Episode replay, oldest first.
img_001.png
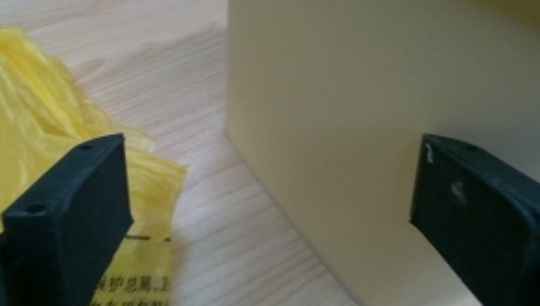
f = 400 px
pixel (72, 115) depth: 17.3 centimetres
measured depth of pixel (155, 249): 14.2 centimetres
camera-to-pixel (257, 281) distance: 17.0 centimetres
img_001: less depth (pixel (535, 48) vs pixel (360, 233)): pixel (535, 48)
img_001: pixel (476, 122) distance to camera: 8.8 centimetres
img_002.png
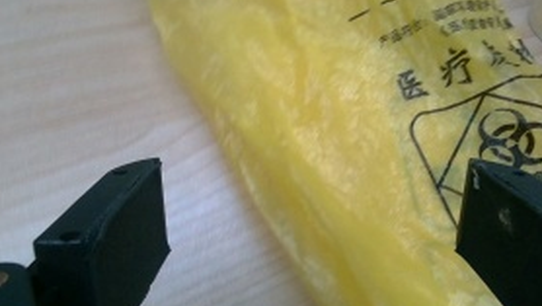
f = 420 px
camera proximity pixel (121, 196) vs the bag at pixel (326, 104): pixel (121, 196)
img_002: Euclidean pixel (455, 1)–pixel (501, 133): 6.1 centimetres
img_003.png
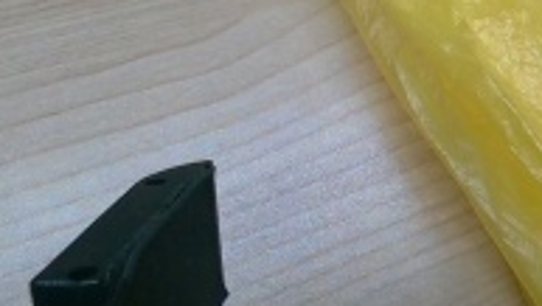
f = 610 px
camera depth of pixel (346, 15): 16.1 centimetres
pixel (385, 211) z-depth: 13.4 centimetres
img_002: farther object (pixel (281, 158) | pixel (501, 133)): pixel (501, 133)
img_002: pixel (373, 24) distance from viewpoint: 19.5 centimetres
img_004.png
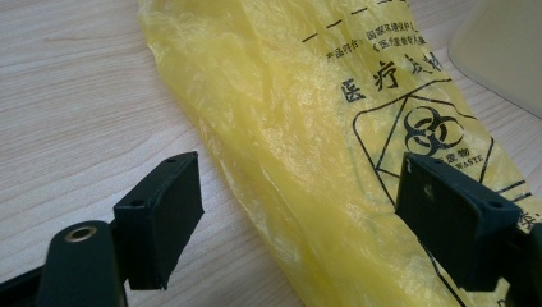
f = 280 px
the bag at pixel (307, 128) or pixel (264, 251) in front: pixel (264, 251)
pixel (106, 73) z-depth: 16.1 centimetres
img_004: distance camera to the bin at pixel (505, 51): 15.9 centimetres
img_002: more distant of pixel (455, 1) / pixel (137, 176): pixel (455, 1)
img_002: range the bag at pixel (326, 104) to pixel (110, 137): 9.0 centimetres
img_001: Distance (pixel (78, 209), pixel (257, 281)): 11.0 centimetres
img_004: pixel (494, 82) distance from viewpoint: 17.2 centimetres
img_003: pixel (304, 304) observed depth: 12.6 centimetres
